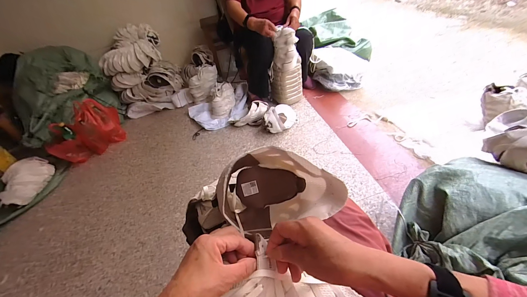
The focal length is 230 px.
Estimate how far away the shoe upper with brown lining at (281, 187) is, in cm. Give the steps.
Opposite edges: (215, 191), (347, 191)
Actual span ≈ 21.7 cm
Span in the image = 347 - 215 = 132 px
Distance = focal length * actual span / span in the image = 230 * 21.7 / 132 = 37.8 cm
